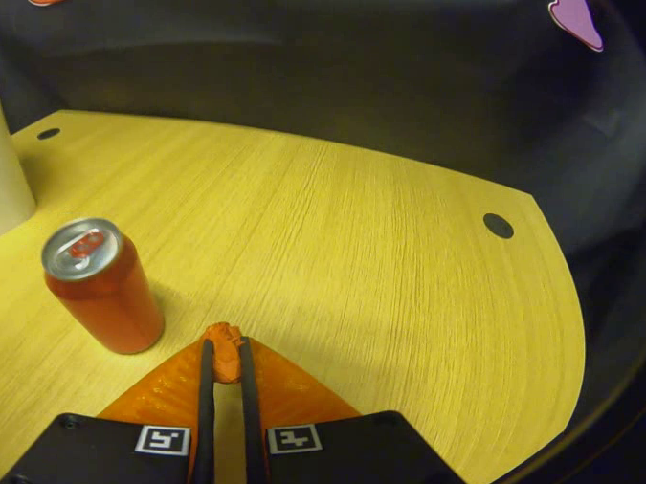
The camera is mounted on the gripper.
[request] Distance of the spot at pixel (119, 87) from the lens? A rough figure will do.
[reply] 0.41 m, roughly.
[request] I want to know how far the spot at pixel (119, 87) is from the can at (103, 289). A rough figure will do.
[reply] Close to 0.53 m.
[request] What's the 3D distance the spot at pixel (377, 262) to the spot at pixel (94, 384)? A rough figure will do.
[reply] I get 0.29 m.
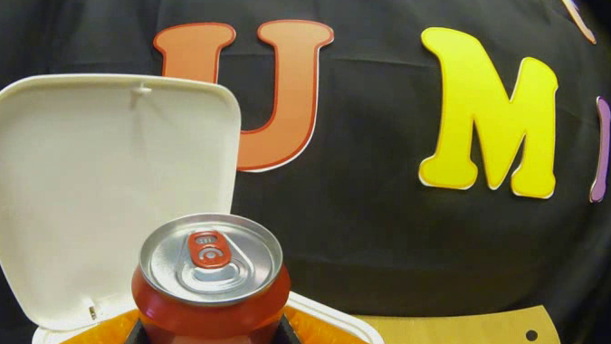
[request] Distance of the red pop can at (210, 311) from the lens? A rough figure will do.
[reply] 0.08 m, roughly.
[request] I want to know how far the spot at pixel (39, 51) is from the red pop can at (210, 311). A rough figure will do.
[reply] Close to 0.67 m.
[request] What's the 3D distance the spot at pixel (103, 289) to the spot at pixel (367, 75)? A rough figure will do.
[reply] I get 0.45 m.
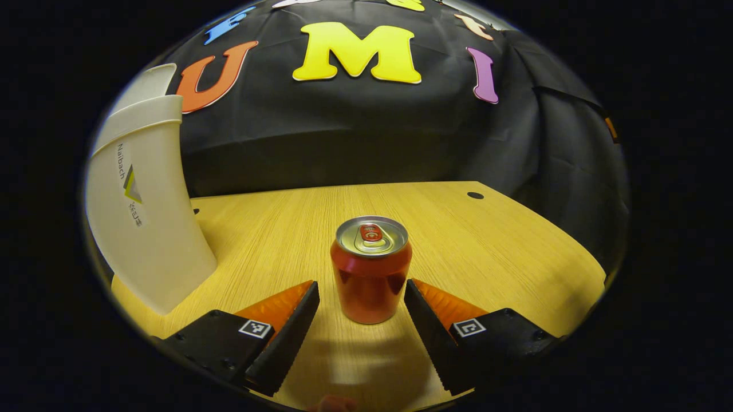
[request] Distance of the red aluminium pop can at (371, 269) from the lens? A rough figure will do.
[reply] 0.11 m, roughly.
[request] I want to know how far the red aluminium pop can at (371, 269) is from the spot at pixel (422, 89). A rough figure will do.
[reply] Close to 0.51 m.
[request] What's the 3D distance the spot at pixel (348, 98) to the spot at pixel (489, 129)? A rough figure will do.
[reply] I get 0.49 m.
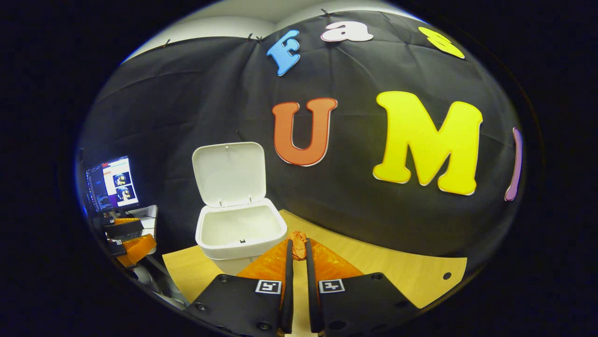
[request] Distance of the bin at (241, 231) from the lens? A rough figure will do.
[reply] 0.46 m, roughly.
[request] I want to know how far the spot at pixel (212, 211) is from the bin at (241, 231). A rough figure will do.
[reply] Close to 0.14 m.
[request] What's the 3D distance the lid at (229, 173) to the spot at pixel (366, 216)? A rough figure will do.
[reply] I get 0.47 m.
